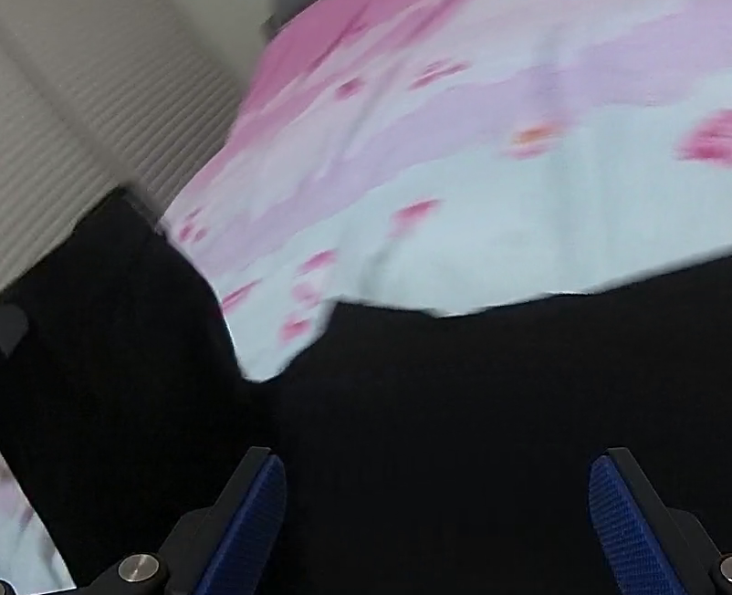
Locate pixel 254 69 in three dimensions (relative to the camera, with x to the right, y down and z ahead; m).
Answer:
(-0.563, -1.096, 2.531)

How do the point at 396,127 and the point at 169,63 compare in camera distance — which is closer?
the point at 396,127

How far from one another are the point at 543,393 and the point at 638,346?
0.054 metres

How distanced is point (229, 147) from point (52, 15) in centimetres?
124.6

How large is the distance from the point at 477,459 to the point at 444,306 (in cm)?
12.5

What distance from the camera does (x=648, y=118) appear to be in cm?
36.7

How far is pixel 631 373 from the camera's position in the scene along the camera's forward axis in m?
0.244

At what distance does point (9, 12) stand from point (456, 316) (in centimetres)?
220.7

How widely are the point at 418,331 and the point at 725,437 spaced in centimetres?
20.5

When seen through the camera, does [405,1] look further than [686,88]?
Yes

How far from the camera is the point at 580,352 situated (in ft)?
0.890

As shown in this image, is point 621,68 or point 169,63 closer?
point 621,68

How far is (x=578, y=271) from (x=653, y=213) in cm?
6.1

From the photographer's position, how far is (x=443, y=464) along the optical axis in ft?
0.913

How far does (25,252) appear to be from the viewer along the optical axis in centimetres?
154.5

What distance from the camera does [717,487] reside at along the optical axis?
0.596 feet

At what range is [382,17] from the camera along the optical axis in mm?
1343

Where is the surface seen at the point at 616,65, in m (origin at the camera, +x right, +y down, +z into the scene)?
(0.219, -0.211, 0.436)

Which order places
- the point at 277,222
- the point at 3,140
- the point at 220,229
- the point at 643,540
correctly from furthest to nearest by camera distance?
the point at 3,140, the point at 220,229, the point at 277,222, the point at 643,540

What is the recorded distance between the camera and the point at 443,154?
0.504 m

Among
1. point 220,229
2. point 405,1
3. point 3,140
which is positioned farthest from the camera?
point 3,140

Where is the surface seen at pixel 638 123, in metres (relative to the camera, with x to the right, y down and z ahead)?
(0.201, -0.132, 0.370)

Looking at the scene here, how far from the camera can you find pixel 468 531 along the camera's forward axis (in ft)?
0.802
